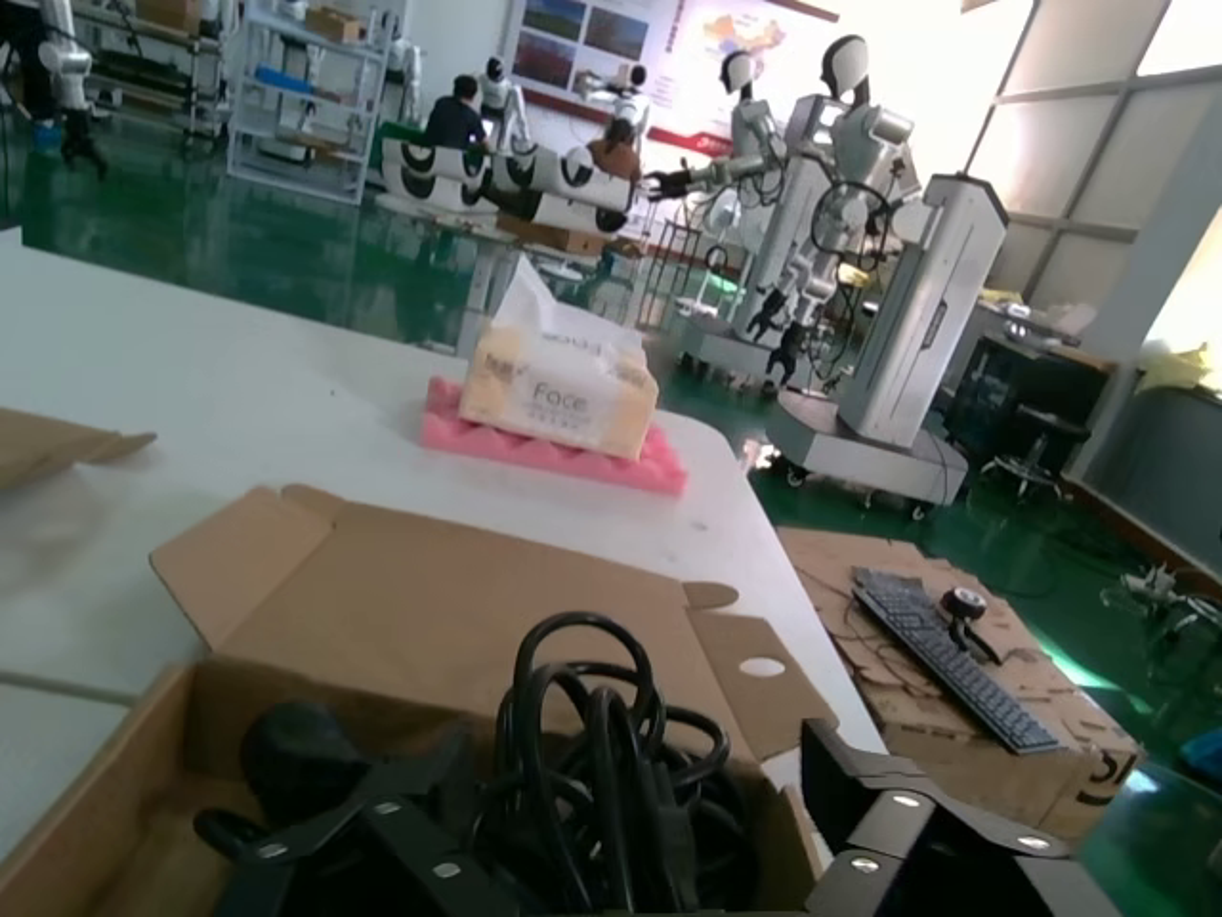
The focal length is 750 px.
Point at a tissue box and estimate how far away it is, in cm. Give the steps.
Position in the image: (558, 373)
Edge pixels: (482, 335), (658, 393)
Size in pixels = sqrt((658 - 482)^2 + (393 - 335)^2) = 185 px
True size ≈ 15.3 cm
Depth = focal length * true size / size in pixels = 750 * 15.3 / 185 = 62.0 cm
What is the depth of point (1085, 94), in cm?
461.1
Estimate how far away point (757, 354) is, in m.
3.662
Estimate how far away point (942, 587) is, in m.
1.640
